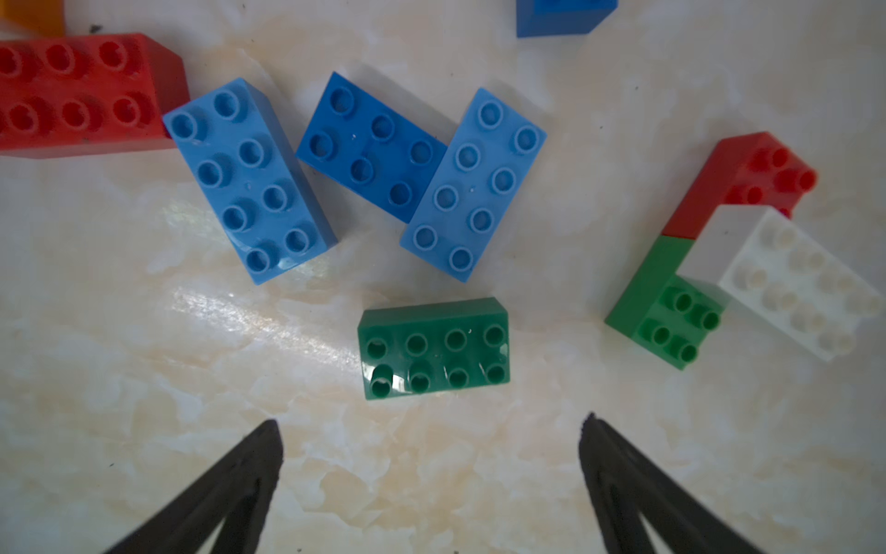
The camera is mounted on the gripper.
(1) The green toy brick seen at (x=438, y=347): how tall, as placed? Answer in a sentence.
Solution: It stands 2.6cm high.
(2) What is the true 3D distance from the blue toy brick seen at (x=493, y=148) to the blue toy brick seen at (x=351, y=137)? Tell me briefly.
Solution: approx 5.5cm
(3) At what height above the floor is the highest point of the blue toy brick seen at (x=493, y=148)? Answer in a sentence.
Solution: Its top is 2.5cm up.
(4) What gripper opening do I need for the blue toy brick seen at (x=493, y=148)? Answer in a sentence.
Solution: It's about 3.2cm across.
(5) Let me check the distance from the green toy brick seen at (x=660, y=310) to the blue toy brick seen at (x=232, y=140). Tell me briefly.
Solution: ~18.9cm
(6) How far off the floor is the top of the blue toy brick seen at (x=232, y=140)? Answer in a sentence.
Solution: It reaches 2.5cm.
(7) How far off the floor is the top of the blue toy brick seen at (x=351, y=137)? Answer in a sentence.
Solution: It reaches 2.4cm.
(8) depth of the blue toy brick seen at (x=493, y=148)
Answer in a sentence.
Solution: The camera is 12.3cm from the blue toy brick seen at (x=493, y=148).
